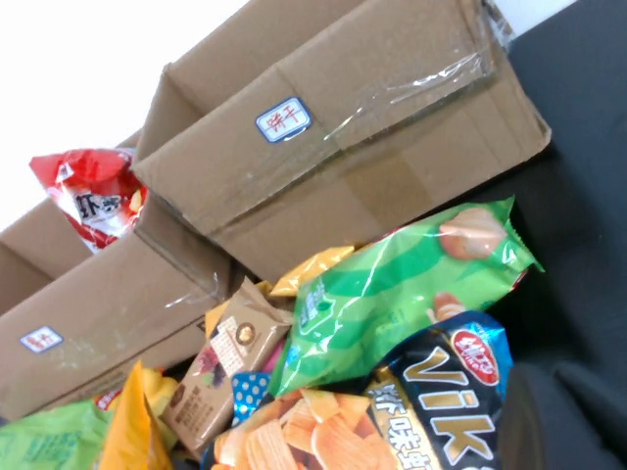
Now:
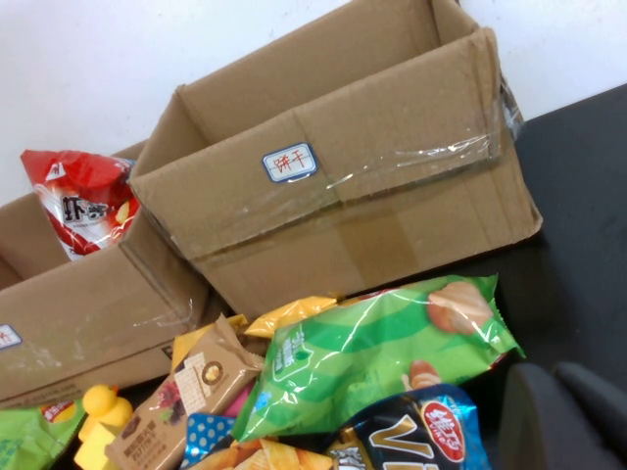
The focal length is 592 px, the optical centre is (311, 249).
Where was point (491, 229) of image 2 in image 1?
[499, 150]
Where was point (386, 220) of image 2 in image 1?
[391, 161]
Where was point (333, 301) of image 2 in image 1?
[351, 248]
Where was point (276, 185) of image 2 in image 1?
[274, 145]
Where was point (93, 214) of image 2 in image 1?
[108, 208]
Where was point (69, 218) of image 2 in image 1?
[85, 216]
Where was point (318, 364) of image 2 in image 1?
[342, 312]
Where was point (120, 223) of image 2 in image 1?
[136, 212]
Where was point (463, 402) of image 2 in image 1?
[491, 326]
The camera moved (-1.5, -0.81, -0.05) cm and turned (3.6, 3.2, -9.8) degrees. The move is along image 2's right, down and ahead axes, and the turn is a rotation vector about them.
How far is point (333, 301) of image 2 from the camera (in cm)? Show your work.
Same point in image 1: (351, 248)
Lens distortion: small
With the camera's turn undone = (351, 248) rotated by (-3.6, -3.2, 9.8) degrees = (314, 289)
Disparity in x = 314 - 333 = -19 px
Pixels from centre = 314 - 311 = 3 px
Depth = (focal length * move right - pixels from centre * move ahead) / disparity = (592 * (-1.5) - 3 * (-0.05)) / (-19) = (-888 - (-0.15)) / (-19) = -887.85 / (-19) = 46.7 cm
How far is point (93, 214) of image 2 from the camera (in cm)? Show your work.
Same point in image 1: (108, 208)
Lens distortion: small
With the camera's turn undone = (108, 208) rotated by (-3.6, -3.2, 9.8) degrees = (78, 207)
Disparity in x = 78 - 93 = -15 px
Pixels from centre = 78 - 311 = -233 px
Depth = (focal length * move right - pixels from centre * move ahead) / disparity = (592 * (-1.5) - (-233) * (-0.05)) / (-15) = (-888 - 11.65) / (-15) = -899.65 / (-15) = 60.0 cm
